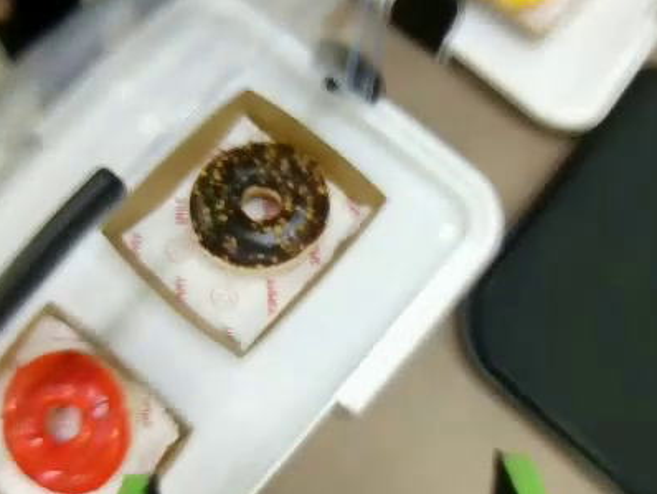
Distance from camera to pixel <190, 336>: does it exceed 20 centimetres? Return a boolean. True
How far back from the lens is pixel <644, 141>? 46.1 centimetres
Range to pixel <367, 159>? 42.6 centimetres
How far is pixel <167, 250> from where the picture was taken? 39.4 centimetres
Of pixel <479, 73> and pixel <116, 458>, which sits deeper in the scene? Pixel <479, 73>
How far does pixel <575, 387> lie from the point of view of this shot? 40.2 centimetres
Give the 3D distance separating pixel <190, 336> and pixel <644, 141>. 40.1 centimetres
